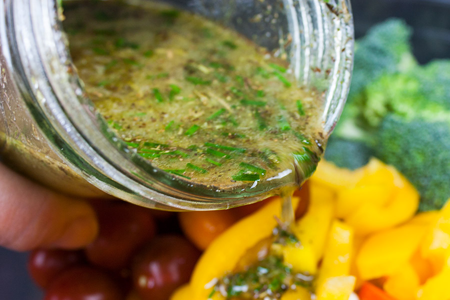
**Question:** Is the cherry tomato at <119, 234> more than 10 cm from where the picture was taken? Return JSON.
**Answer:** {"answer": true}

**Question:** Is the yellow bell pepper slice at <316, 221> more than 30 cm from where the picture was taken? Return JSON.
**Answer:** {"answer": false}

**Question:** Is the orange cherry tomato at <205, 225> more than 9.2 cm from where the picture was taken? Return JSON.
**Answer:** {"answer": true}

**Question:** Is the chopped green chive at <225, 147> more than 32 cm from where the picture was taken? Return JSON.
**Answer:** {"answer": false}

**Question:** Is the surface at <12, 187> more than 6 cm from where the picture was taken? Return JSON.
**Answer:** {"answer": true}

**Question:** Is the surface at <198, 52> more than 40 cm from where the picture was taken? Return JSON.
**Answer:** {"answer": false}

